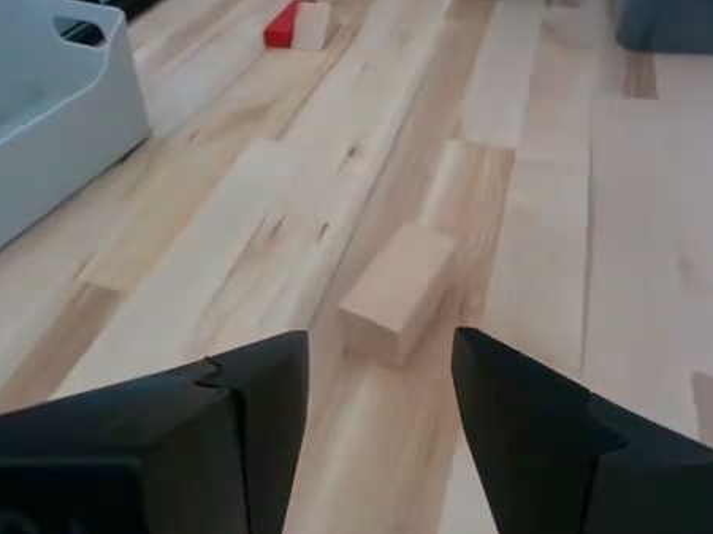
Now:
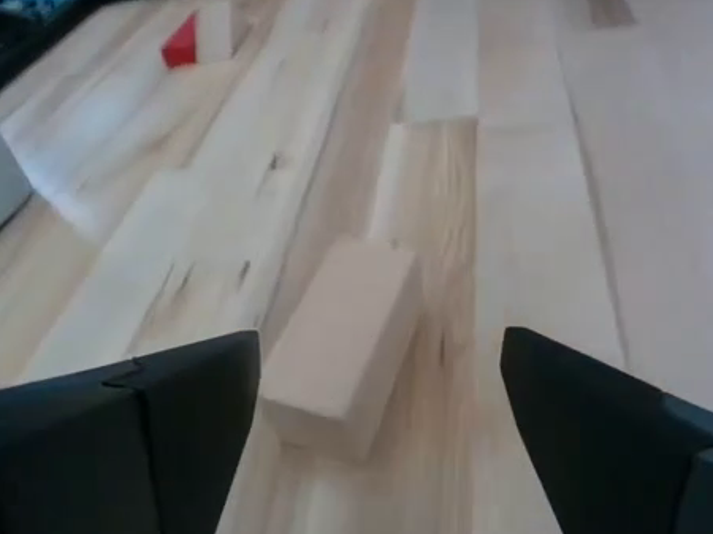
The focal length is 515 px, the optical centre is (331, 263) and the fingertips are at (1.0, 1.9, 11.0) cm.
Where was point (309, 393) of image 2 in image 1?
[377, 315]
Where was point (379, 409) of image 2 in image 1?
[414, 337]
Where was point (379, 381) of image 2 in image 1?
[420, 318]
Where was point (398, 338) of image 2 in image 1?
[435, 297]
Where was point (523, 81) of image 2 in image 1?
[558, 128]
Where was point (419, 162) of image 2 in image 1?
[465, 174]
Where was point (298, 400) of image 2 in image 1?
[370, 316]
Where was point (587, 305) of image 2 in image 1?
[565, 301]
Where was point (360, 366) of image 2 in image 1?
[412, 305]
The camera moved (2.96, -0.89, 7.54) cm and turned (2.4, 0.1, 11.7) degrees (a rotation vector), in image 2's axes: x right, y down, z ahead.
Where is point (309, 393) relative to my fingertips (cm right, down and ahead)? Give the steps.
Same point in image 1: (377, 315)
Lens distortion: small
Without the rotation = (377, 315) rotated by (-2.4, -0.1, -11.7) degrees = (388, 326)
Parallax in x = 388 - 309 = 79 px
Pixels from centre = 388 - 331 = 57 px
Depth = (focal length · move right - pixels from centre · move ahead) / parallax = (515 · 2.96 - 57 · 7.54) / 79 = (1524.4 - 429.78) / 79 = 1094.62 / 79 = 13.9 cm
Right of the camera = (x - centre x) · depth / focal length = (309 - 331) · 13.9 / 515 = -0.6 cm
Down from the camera = (y - centre y) · depth / focal length = (393 - 263) · 13.9 / 515 = 3.5 cm
Offset = (right, down, depth) - fingertips = (-0.6, 3.5, 13.9) - (1.0, 1.9, 11.0) = (-1.6, 1.6, 2.9) cm
Is that point where the fingertips would close? no
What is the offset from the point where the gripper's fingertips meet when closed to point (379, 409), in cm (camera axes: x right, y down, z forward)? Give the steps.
Same point in image 1: (414, 337)
Lens distortion: small
Without the rotation = (414, 337) rotated by (-2.4, -0.1, -11.7) degrees = (429, 341)
Parallax in y = 341 - 409 = -68 px
Pixels from centre = 341 - 263 = 78 px
Depth = (focal length · move down - pixels from centre · move ahead) / parallax = (515 · (-0.89) - 78 · 7.54) / (-68) = (-458.35 - 588.12) / (-68) = -1046.47 / (-68) = 15.4 cm
Right of the camera = (x - centre x) · depth / focal length = (379 - 331) · 15.4 / 515 = 1.4 cm
Down from the camera = (y - centre y) · depth / focal length = (409 - 263) · 15.4 / 515 = 4.4 cm
Offset = (right, down, depth) - fingertips = (1.4, 4.4, 15.4) - (1.0, 1.9, 11.0) = (0.4, 2.5, 4.4) cm
Is that point where the fingertips would close? no
